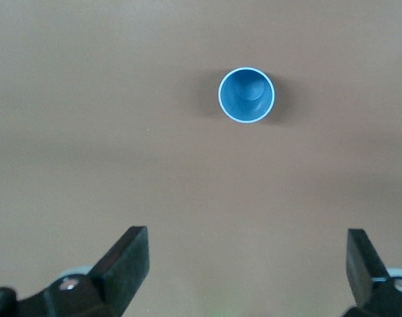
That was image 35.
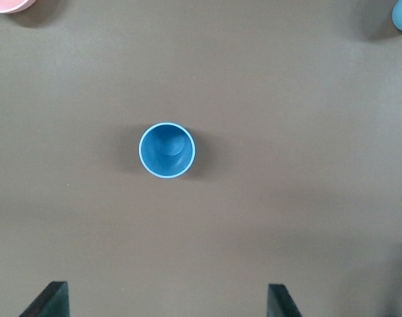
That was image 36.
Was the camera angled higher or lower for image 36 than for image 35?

higher

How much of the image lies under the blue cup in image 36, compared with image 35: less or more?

less

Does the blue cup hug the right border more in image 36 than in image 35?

no

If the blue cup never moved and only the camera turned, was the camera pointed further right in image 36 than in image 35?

yes

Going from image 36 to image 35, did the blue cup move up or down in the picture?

up

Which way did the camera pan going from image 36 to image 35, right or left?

left

